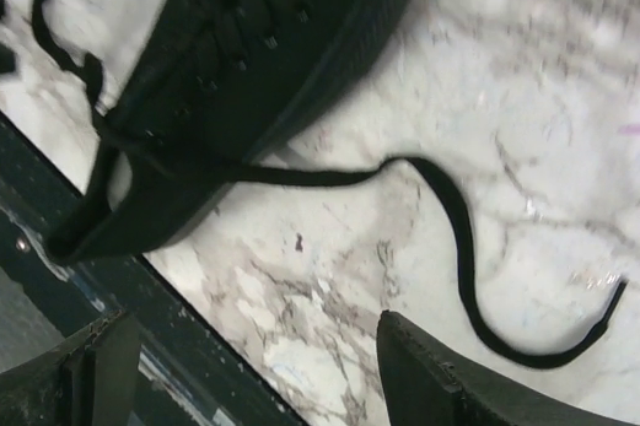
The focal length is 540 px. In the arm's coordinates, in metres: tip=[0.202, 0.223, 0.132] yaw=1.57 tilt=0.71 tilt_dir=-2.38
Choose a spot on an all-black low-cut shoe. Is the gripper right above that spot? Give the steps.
All-black low-cut shoe: at (277, 22)
Where the gripper would land: (400, 205)
Gap right in the picture ≈ -0.039 m
Gap up in the picture ≈ 0.079 m
Picture right, in the arm's axes = (cos(yaw), sin(yaw)) = (cos(1.57), sin(1.57)) = (0.001, 1.000)
Picture up, in the arm's axes = (-sin(yaw), cos(yaw)) = (-1.000, 0.001)
Move = gap right * picture right + gap up * picture up = -0.039 * (0.001, 1.000) + 0.079 * (-1.000, 0.001) = (-0.079, -0.039) m
New position = tip + move = (0.202, 0.223) + (-0.079, -0.039) = (0.123, 0.184) m
Length of the move = sqrt((-0.079)^2 + (-0.039)^2) = 0.088 m
Lined up (within 0.02 m)? 0.088 >= 0.02, so no
